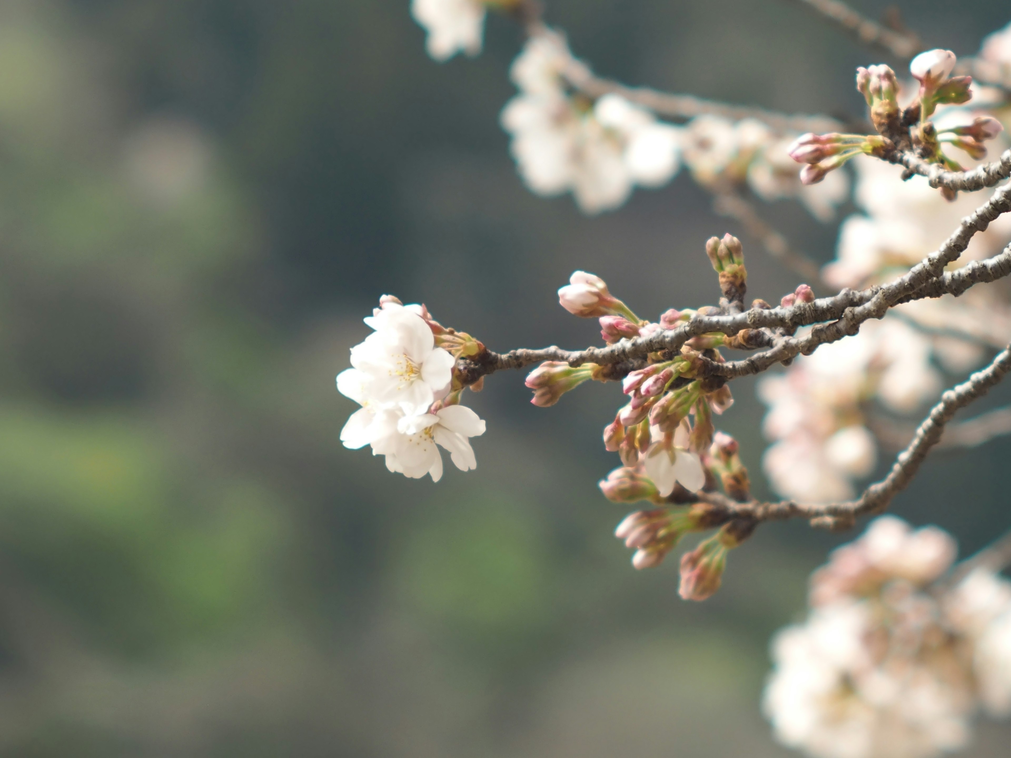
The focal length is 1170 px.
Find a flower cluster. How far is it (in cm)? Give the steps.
Position in the image: (903, 120)
Opposite edges: (792, 155), (972, 96)
Size in the image = sqrt((972 - 792)^2 + (155 - 96)^2) = 189 px
Actual size ≈ 5.6 cm
Distance = focal length * actual size / size in the image = 1170 * 5.6 / 189 = 34.7 cm
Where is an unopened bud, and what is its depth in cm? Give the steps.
Position in the image: (590, 297)
Opposite edges: (562, 287), (638, 319)
Size in the image = sqrt((638 - 562)^2 + (319 - 287)^2) = 82 px
Actual size ≈ 2.4 cm
Distance = focal length * actual size / size in the image = 1170 * 2.4 / 82 = 34.2 cm
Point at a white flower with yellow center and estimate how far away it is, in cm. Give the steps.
Position in the image: (425, 440)
Opposite edges: (371, 443), (483, 433)
Size in the image = sqrt((483 - 371)^2 + (443 - 433)^2) = 112 px
Actual size ≈ 3.1 cm
Distance = focal length * actual size / size in the image = 1170 * 3.1 / 112 = 32.4 cm
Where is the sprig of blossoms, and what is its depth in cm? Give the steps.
Position in the image: (407, 394)
Opposite edges: (385, 297), (432, 479)
Size in the image = sqrt((432 - 385)^2 + (479 - 297)^2) = 188 px
Actual size ≈ 5.2 cm
Distance = focal length * actual size / size in the image = 1170 * 5.2 / 188 = 32.4 cm
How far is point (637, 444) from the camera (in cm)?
33.1
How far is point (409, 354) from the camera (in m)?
0.323
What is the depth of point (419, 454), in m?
0.323
